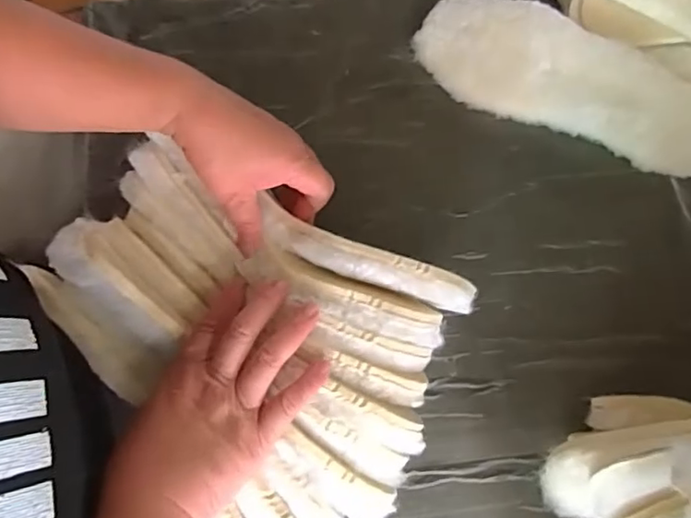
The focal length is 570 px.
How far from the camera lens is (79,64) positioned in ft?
1.153

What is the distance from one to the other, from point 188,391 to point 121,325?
0.080 meters

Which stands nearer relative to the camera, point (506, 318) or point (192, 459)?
point (192, 459)

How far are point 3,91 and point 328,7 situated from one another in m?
0.299

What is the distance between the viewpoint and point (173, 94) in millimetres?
368

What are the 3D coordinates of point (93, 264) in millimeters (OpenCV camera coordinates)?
(-168, 1, 395)

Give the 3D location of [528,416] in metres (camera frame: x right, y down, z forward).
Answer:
(0.153, 0.128, 0.481)

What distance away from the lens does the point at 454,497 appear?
47.7 centimetres

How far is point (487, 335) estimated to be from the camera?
1.620 feet

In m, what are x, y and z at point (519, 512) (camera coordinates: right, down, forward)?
(0.142, 0.202, 0.475)

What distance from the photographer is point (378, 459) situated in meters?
0.399

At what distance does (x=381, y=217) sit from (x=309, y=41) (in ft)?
0.601

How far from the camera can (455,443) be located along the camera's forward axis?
48.2cm

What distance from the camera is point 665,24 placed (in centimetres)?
45.4

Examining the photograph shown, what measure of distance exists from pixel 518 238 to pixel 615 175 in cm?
10.9

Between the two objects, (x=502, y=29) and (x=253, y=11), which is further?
(x=253, y=11)

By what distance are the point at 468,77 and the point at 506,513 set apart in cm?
36.9

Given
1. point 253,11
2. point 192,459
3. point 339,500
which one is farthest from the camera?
point 253,11

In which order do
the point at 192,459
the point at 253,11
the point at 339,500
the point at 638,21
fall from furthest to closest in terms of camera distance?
1. the point at 253,11
2. the point at 638,21
3. the point at 339,500
4. the point at 192,459

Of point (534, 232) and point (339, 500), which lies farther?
point (534, 232)

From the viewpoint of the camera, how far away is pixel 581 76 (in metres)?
0.473

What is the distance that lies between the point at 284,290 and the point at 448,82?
248mm

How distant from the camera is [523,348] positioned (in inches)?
19.29
